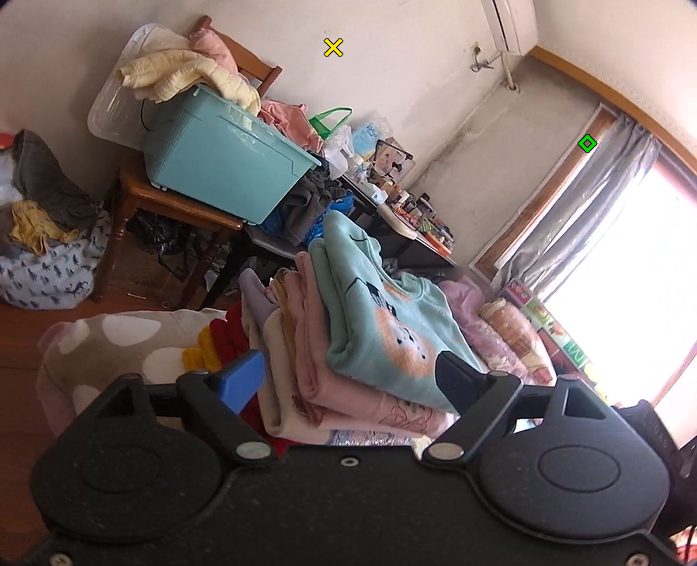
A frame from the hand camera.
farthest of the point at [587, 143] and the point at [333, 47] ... point at [587, 143]
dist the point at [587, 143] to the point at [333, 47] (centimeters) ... 173.0
